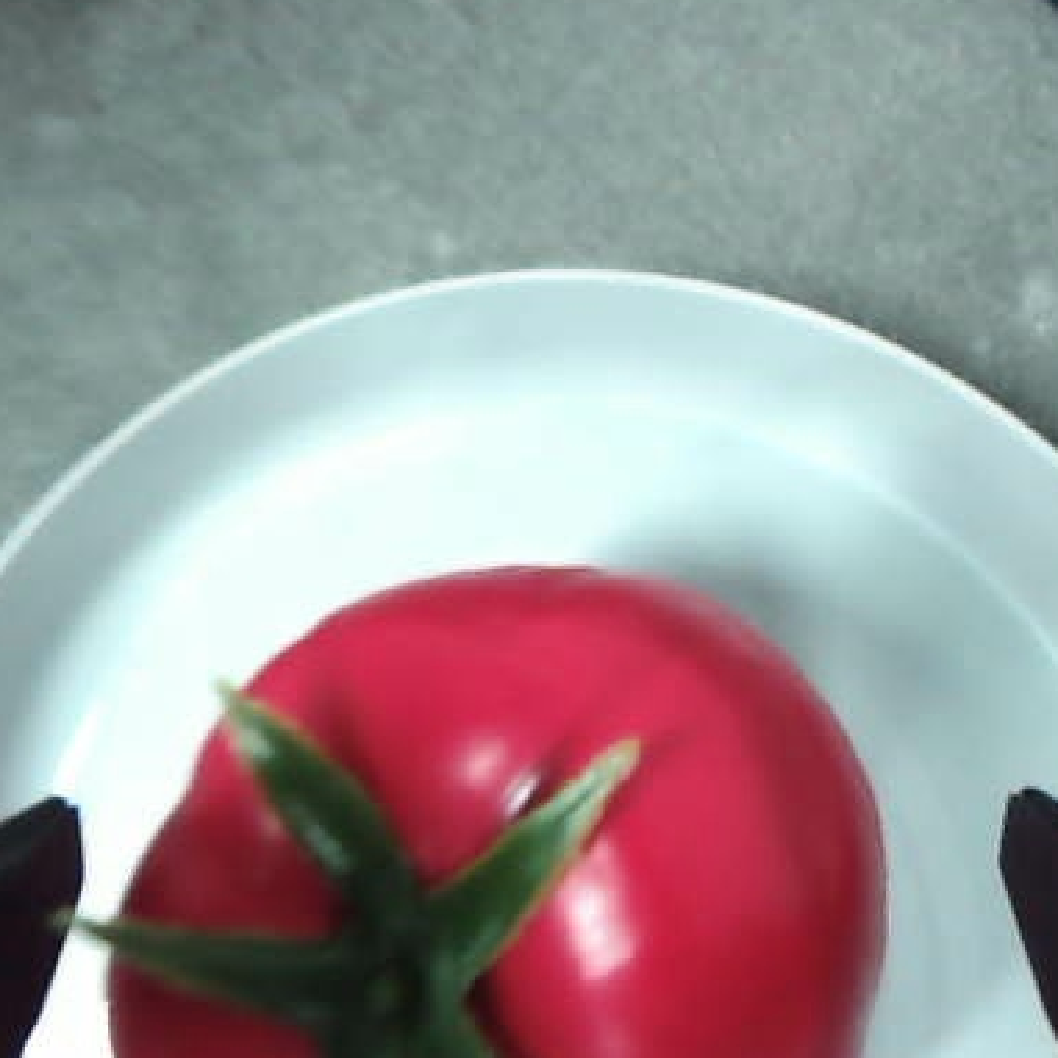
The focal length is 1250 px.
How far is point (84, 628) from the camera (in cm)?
18.3
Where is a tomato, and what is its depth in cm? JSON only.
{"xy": [670, 995], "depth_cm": 10.4}
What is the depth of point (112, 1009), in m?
0.12
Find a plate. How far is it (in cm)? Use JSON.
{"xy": [726, 440], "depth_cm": 17.5}
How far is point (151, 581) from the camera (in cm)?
18.4
